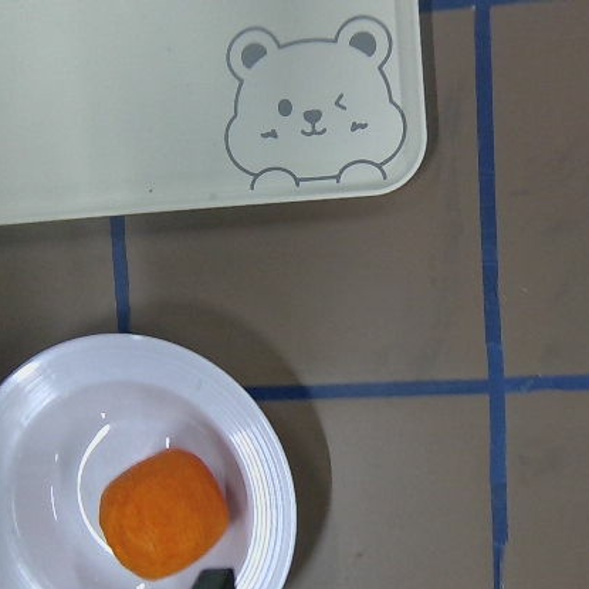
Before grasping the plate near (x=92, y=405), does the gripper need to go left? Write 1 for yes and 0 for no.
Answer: 1
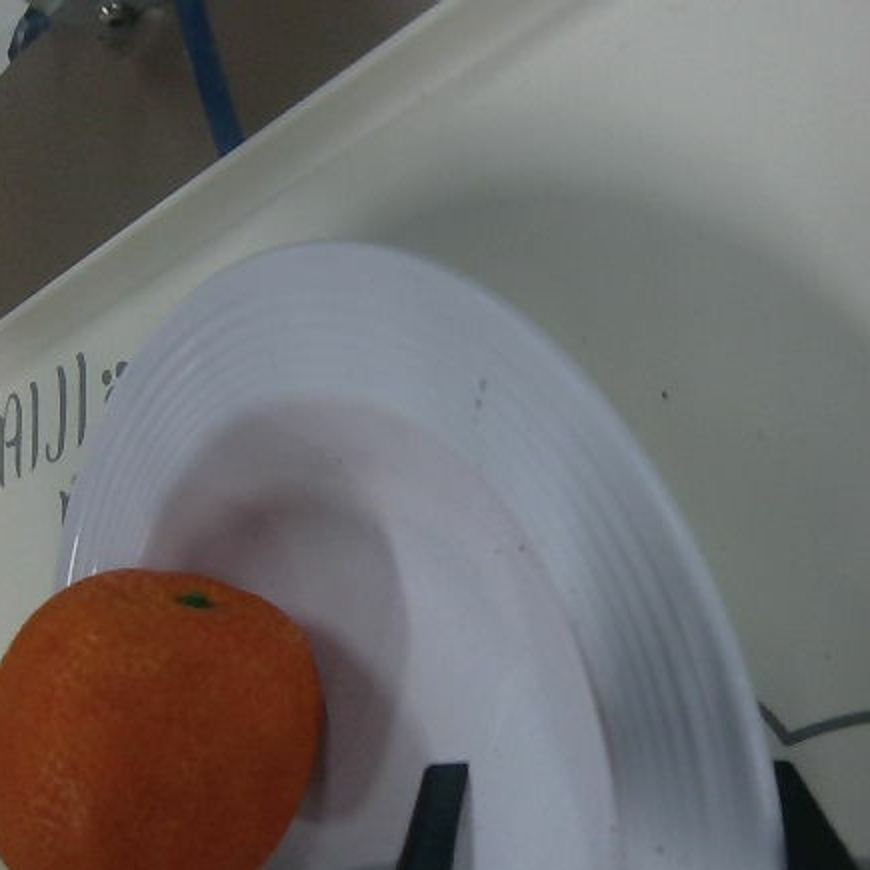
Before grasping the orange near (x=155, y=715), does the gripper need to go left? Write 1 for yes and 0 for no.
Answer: 1
